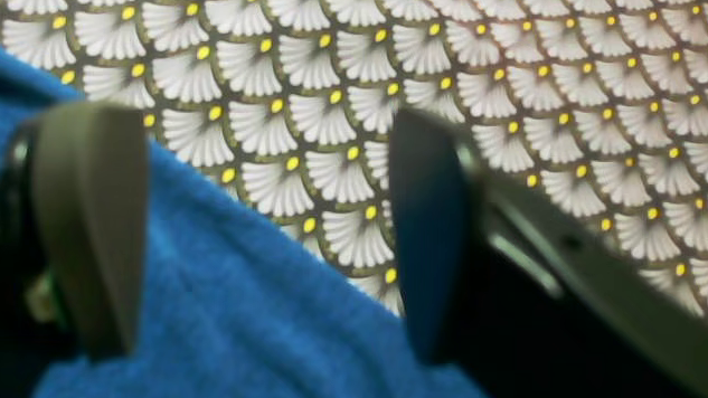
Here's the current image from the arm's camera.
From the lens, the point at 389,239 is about 25.7 centimetres away.
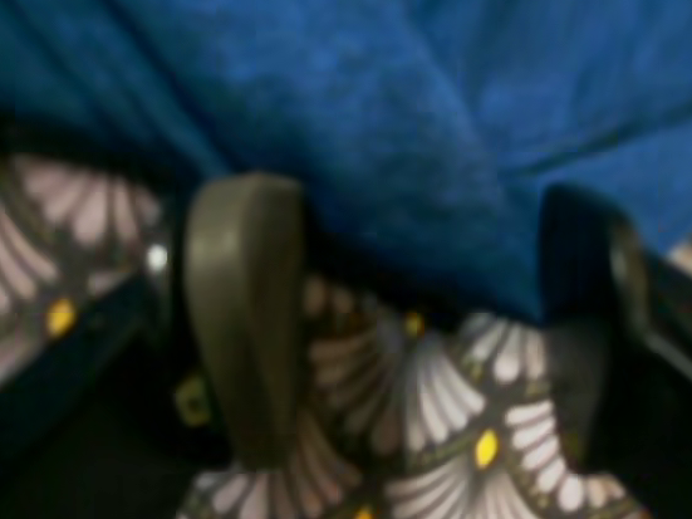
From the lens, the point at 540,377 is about 12.6 centimetres away.
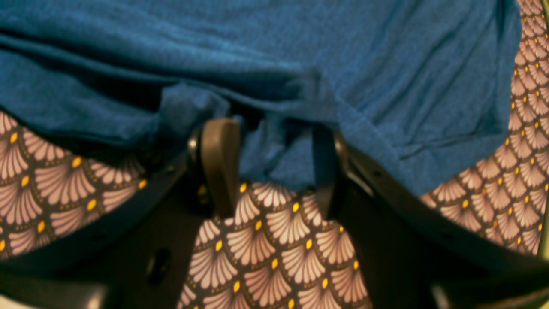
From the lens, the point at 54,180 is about 13.2 centimetres away.
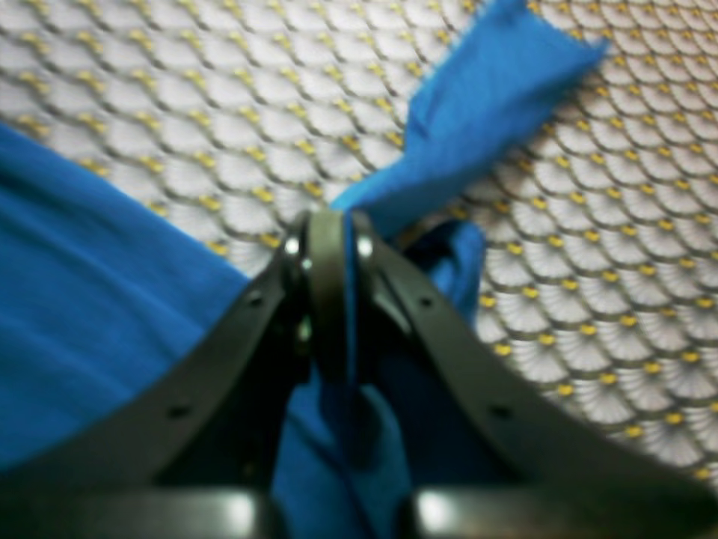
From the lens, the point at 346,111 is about 24.9 centimetres away.
